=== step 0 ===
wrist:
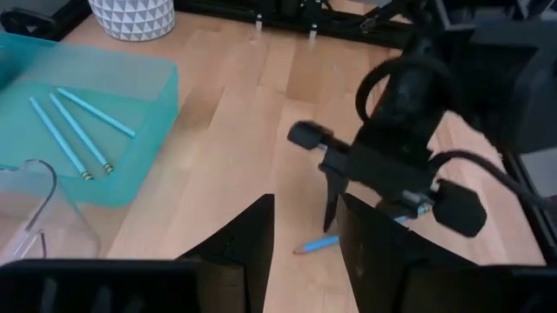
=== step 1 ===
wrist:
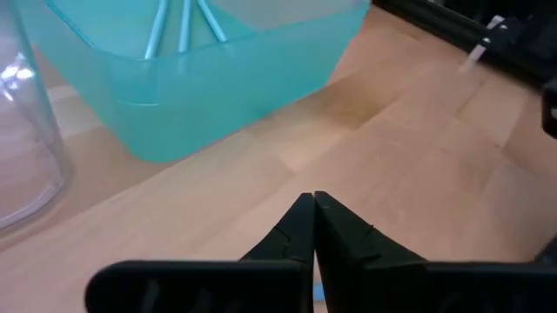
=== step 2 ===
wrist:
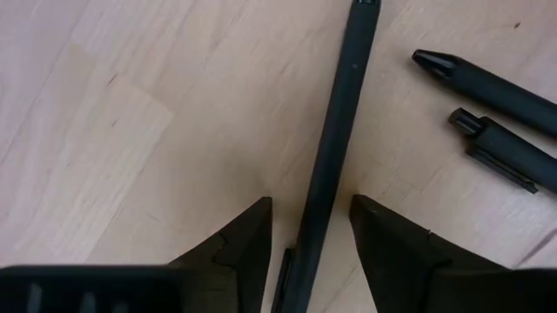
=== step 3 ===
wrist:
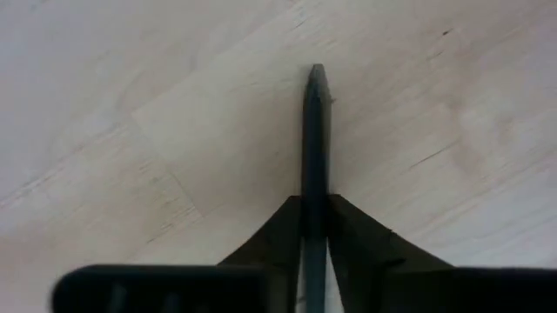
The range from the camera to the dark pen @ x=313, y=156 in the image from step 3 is 9 cm.
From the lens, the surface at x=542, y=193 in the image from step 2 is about 10 cm away.
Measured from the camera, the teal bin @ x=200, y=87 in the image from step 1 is 13 cm away.
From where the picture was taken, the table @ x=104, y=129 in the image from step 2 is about 10 cm away.
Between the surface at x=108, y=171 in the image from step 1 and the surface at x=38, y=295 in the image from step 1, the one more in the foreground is the surface at x=38, y=295 in the image from step 1.
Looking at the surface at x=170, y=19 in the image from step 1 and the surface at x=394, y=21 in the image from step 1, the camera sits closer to the surface at x=170, y=19 in the image from step 1.
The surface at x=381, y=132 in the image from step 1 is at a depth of 22 cm.
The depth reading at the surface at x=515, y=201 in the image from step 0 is 37 cm.
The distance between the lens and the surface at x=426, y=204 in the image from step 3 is 10 cm.
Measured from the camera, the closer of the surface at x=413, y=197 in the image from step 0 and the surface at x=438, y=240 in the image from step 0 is the surface at x=413, y=197 in the image from step 0.
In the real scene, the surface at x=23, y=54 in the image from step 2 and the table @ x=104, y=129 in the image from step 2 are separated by 4 cm, point to point.
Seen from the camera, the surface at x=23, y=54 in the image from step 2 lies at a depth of 10 cm.
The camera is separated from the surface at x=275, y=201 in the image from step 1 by 15 cm.
